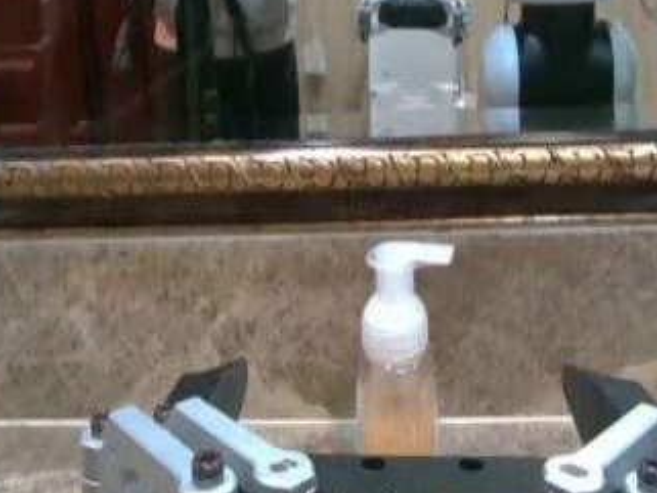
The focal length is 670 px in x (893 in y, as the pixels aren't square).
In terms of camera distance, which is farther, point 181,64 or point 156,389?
point 181,64

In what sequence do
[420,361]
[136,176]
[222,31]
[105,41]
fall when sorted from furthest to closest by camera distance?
1. [105,41]
2. [222,31]
3. [136,176]
4. [420,361]

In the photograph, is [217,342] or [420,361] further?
[217,342]

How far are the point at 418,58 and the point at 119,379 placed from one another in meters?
0.421

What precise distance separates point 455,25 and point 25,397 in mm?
519

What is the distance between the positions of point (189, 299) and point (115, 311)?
0.061 metres

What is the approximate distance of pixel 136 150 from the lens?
510 millimetres

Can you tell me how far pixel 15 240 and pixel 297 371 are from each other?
0.765 ft

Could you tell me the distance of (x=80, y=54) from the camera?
1738mm

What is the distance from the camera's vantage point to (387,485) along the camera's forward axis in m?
0.135

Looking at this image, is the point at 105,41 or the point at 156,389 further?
the point at 105,41

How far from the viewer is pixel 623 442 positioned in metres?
0.131

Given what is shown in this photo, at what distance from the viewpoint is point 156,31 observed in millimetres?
1470

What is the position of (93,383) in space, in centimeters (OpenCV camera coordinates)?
(-18.8, 8.1, 55.4)

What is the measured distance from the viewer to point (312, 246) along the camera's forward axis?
19.76 inches

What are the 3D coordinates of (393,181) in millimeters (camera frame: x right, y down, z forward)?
(48, -37, 473)

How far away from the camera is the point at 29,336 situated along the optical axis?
551mm

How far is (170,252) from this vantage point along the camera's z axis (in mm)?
518

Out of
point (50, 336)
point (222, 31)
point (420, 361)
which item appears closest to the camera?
point (420, 361)

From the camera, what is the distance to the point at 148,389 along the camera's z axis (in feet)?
1.803

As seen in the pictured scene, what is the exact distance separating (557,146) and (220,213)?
0.251 meters

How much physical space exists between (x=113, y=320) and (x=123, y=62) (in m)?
0.942

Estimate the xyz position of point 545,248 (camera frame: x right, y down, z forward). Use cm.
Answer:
(16.1, 0.0, 47.8)
